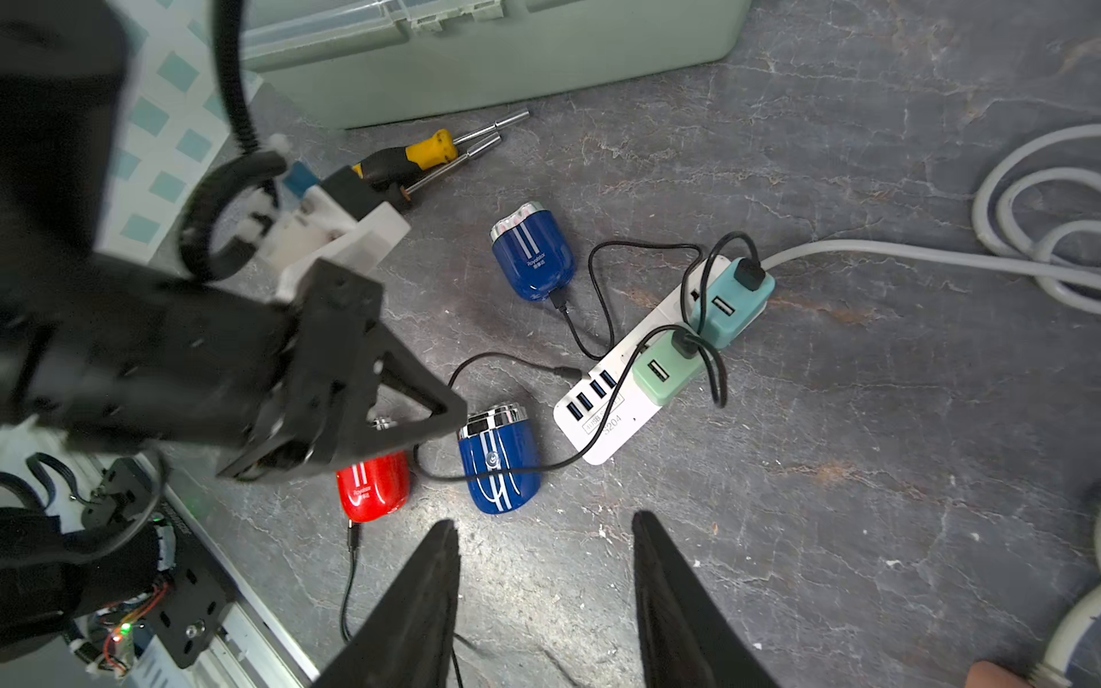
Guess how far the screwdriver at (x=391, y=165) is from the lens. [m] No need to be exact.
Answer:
0.36 m
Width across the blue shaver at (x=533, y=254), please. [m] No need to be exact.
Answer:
0.05 m
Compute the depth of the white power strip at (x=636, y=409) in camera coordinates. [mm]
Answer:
260 mm
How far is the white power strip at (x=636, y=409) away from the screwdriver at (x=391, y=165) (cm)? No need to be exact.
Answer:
30 cm
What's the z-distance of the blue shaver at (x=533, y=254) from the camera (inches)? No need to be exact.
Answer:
12 in
